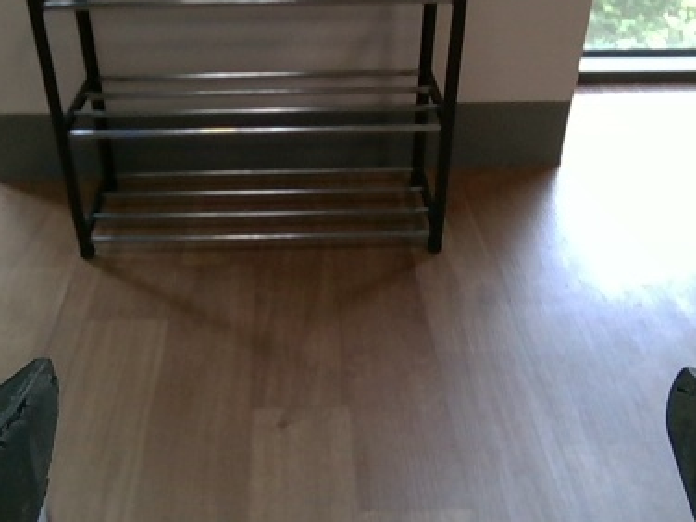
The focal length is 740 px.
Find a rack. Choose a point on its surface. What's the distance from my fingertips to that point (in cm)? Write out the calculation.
Where the fingertips would meet: at (361, 386), depth ≈ 10.0 cm
Rack: at (400, 93), depth ≈ 105.9 cm
Forward = object depth − fingertip depth = 105.9 − 10.0 = 95.9 cm
Right of the fingertips ≈ 13.1 cm
Down from the fingertips ≈ -20.6 cm
Straight-line distance = √(forward² + right² + down²) = √(95.9² + 13.1² + (-20.6)²) = 99.0 cm
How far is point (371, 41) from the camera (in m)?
1.022
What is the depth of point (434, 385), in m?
0.786
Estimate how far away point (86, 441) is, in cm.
72.8
